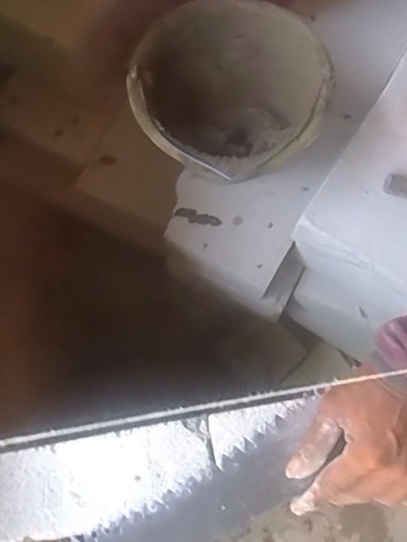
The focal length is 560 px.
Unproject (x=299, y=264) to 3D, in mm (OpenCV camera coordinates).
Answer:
(150, -11, 882)

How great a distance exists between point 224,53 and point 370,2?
336 millimetres

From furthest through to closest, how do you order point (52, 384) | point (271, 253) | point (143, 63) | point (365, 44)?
point (52, 384) → point (365, 44) → point (271, 253) → point (143, 63)

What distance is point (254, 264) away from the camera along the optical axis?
81.2 centimetres

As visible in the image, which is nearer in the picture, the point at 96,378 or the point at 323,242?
the point at 323,242

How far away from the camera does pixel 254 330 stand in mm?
1700

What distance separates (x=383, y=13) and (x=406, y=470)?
803mm

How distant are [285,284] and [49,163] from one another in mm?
525

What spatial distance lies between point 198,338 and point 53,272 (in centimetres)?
45.8

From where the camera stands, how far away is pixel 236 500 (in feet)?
1.481

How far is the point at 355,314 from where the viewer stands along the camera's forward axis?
0.880m

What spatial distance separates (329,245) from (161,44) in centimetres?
35.0

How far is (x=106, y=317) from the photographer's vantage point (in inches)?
61.75

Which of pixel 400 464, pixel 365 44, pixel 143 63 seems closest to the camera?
pixel 400 464

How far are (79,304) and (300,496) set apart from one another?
1164 millimetres

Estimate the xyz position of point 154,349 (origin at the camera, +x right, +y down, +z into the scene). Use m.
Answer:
(-0.140, 0.220, 1.574)

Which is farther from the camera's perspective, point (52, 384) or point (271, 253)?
point (52, 384)

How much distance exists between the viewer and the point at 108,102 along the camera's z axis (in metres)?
0.960

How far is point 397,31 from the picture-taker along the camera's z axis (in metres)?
0.951

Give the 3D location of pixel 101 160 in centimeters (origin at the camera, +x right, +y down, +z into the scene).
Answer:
(-17.5, -19.0, 94.7)

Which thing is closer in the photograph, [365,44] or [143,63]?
[143,63]

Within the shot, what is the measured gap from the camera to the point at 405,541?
1670 millimetres

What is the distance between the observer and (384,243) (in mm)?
729
